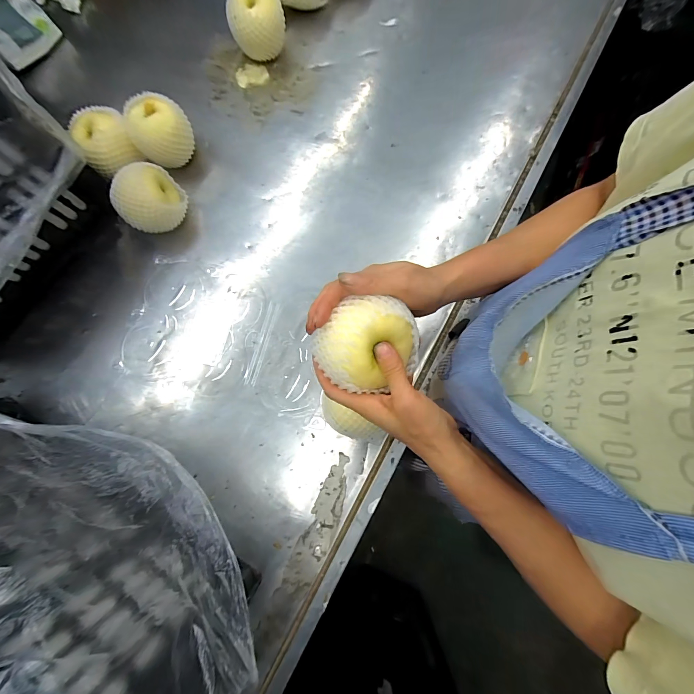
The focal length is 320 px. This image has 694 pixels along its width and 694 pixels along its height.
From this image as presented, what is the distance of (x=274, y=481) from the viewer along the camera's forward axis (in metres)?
0.47

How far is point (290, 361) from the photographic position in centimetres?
50.0

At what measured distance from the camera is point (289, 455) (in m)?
0.48

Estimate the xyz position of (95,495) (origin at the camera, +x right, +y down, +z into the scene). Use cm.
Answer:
(-25.4, 15.0, 32.4)

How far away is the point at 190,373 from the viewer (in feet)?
1.66

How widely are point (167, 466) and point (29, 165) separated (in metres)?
0.43

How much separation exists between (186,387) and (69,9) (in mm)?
813

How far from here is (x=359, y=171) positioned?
568 mm

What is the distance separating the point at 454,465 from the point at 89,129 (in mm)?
701

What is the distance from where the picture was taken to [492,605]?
1.23 meters

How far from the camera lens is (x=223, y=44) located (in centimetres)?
62.9

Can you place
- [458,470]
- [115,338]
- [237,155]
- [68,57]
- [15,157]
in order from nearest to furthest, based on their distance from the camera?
[458,470]
[15,157]
[115,338]
[237,155]
[68,57]

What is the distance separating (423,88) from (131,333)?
0.68 metres

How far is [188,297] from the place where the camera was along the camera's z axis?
20.82 inches

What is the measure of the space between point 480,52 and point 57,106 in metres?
0.85

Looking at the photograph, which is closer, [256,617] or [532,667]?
[256,617]

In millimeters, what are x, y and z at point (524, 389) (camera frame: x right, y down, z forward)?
(137, 33, 248)

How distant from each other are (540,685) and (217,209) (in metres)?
1.77

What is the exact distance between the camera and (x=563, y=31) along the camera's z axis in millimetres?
597

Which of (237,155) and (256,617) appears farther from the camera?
(237,155)

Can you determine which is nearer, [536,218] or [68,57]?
[536,218]

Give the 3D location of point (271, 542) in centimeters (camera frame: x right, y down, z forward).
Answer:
(-10.7, 27.7, 45.3)

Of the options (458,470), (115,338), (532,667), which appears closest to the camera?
(458,470)
